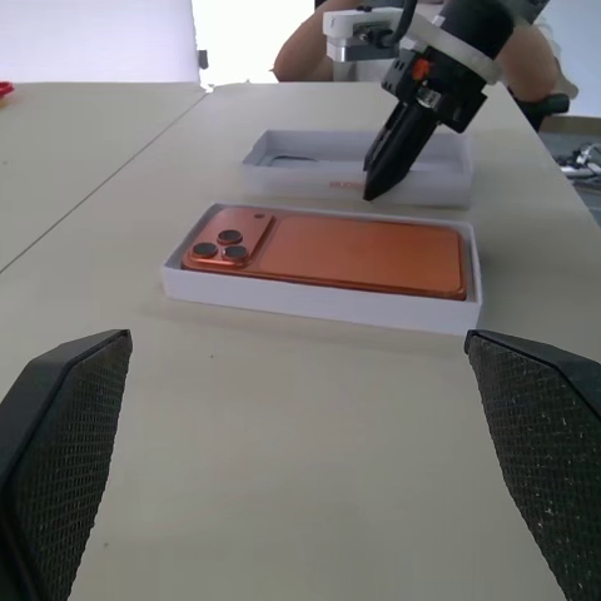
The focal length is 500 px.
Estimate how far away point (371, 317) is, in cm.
26.1
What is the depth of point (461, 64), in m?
0.296
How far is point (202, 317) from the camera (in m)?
0.278
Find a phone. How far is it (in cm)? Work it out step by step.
Position in the image: (416, 259)
Opposite edges: (195, 236), (463, 264)
Apparent size = √((463 - 195)² + (264 - 236)²) = 269 px
Actual size ≈ 15.7 cm
Distance = focal length × actual size / apparent size = 500 × 15.7 / 269 = 29.2 cm
